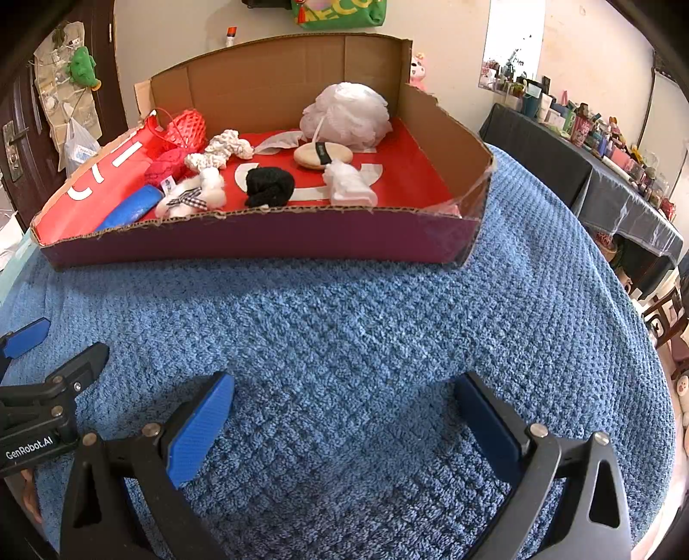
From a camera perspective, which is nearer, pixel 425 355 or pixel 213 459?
pixel 213 459

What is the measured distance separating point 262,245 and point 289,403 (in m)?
0.077

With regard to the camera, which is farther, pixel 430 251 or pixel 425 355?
pixel 430 251

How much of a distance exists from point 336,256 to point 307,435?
8.9cm

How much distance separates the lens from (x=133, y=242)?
115 mm

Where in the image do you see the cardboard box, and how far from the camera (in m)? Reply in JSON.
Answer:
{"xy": [258, 245], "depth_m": 0.126}

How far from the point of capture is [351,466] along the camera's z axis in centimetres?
8.3

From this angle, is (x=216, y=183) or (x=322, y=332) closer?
(x=322, y=332)

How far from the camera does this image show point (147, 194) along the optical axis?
174 millimetres

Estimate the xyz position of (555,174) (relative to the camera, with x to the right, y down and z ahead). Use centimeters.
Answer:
(64.1, -38.0, 54.1)

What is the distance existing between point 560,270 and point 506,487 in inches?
6.22

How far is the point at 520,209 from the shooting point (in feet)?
0.647

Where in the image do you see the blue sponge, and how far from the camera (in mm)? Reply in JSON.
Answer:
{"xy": [128, 209], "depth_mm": 159}

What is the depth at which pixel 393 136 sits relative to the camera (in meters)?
0.249

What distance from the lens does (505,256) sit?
6.01 inches

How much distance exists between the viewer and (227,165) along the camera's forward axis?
0.719ft

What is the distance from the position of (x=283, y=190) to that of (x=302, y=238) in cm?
5.2

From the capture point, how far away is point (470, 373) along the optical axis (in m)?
0.096

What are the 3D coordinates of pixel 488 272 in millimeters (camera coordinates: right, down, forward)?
(87, -16, 143)
